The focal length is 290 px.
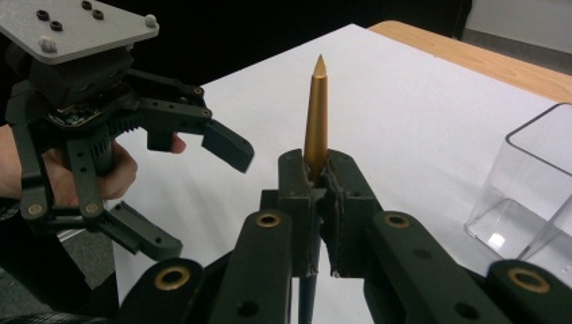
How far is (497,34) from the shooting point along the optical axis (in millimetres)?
1564

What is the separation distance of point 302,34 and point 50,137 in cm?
107.3

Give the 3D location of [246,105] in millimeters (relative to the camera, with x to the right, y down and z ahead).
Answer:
(-58, -83, 436)

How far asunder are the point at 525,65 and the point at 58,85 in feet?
1.83

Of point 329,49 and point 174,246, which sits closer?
point 174,246

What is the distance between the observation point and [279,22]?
103.3cm

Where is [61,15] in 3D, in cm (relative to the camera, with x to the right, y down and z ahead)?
(-11.5, -7.5, 14.9)

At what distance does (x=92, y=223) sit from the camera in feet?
0.48

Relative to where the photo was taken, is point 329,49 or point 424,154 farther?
point 329,49

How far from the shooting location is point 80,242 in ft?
3.97

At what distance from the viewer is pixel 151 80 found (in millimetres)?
210

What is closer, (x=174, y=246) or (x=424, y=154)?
(x=174, y=246)

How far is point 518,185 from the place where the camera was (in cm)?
18.2

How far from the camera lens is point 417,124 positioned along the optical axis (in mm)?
348

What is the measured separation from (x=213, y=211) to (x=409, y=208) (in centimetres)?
19.4

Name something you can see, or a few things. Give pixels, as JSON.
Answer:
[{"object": "gold-tipped pen", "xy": [315, 115]}]

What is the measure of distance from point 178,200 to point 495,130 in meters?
0.36

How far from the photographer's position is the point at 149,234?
0.492ft
